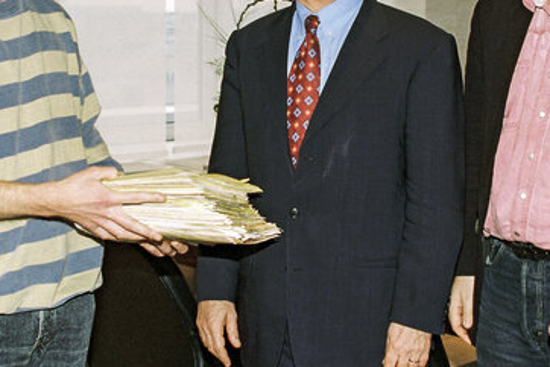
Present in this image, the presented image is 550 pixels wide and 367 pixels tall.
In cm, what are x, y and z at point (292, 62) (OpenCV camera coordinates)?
(4, -28, 254)

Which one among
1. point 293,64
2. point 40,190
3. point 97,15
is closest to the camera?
point 40,190

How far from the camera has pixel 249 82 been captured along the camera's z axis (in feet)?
8.36

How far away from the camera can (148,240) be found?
7.36 feet

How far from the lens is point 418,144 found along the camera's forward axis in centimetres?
239

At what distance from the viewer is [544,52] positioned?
2.47 m

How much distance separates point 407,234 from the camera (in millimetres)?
2405

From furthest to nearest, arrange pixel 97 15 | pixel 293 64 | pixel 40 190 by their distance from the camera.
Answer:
pixel 97 15
pixel 293 64
pixel 40 190

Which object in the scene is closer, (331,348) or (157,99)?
(331,348)

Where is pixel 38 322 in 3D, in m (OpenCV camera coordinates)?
(-0.47, 0.28, 2.26)

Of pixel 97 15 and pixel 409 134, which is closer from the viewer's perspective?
pixel 409 134

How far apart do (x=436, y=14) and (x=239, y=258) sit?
4257mm

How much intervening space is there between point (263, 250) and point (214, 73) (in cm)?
363

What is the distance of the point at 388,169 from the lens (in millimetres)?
2400

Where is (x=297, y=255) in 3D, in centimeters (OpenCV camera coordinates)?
(5, 16, 242)

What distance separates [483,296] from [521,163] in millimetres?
331

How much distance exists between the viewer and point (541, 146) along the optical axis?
2.39 meters

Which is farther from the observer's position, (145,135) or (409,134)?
(145,135)

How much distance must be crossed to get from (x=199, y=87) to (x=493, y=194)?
3.72 meters

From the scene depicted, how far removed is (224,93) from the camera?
2.62 metres

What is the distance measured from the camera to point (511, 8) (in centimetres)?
257

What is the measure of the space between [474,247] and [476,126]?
0.96 ft

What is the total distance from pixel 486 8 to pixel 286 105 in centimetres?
56
